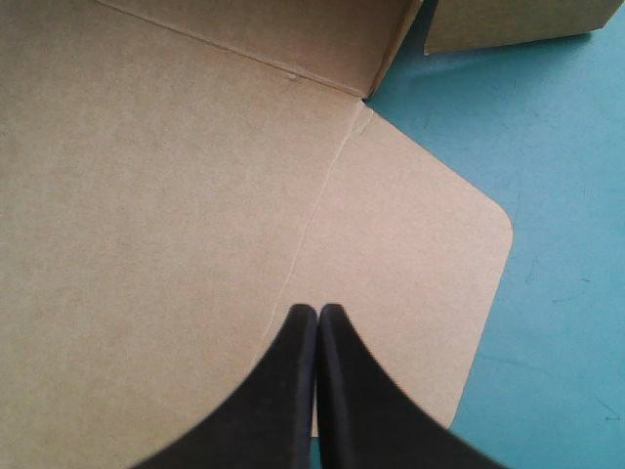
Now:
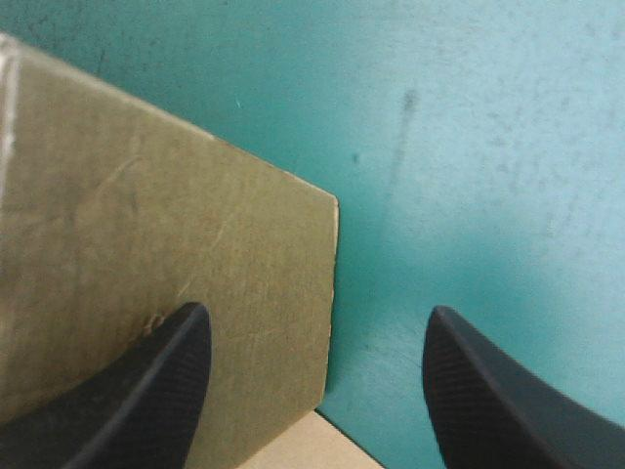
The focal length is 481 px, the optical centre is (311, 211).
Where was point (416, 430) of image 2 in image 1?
[492, 145]
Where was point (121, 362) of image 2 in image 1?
on the gripper
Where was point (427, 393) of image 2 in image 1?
on the gripper
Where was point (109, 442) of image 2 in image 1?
on the gripper
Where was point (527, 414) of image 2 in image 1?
on the gripper
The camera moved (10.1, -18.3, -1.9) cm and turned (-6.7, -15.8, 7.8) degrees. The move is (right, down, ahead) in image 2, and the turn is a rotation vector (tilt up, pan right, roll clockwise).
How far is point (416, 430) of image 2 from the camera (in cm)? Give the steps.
Same point in image 1: (492, 145)
Lens distortion: small
With the camera's turn undone = (492, 145) rotated by (6.7, 15.8, -7.8) degrees = (656, 31)
Shift in y = 31 - 430 = -399 px
Pixels from centre = 31 - 211 = -180 px
Depth = (focal length · move down - pixels from centre · move ahead) / shift = (481 · (-18.3) - (-180) · (-1.9)) / (-399) = (-8802.3 - 342) / (-399) = -9144.3 / (-399) = 22.9 cm
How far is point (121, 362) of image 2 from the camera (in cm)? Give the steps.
Same point in image 1: it moves with the camera, so can't triangulate
Depth by eye ≈ 8.9 cm
